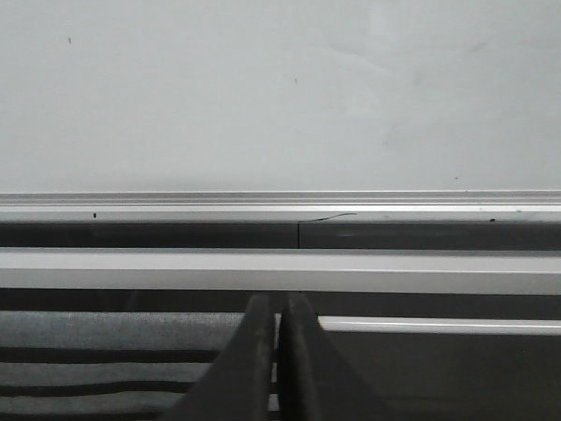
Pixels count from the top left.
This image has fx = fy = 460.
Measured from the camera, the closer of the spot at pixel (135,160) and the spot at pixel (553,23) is the spot at pixel (553,23).
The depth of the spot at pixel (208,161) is 9.8 in.
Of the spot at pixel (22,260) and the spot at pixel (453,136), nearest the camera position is the spot at pixel (453,136).
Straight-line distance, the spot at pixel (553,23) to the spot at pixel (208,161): 6.8 in.
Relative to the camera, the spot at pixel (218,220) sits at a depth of 10.5 in.
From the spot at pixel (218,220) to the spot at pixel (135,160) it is 2.2 in.
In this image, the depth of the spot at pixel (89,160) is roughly 9.9 in.
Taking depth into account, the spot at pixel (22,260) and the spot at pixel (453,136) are 10.3 in apart.
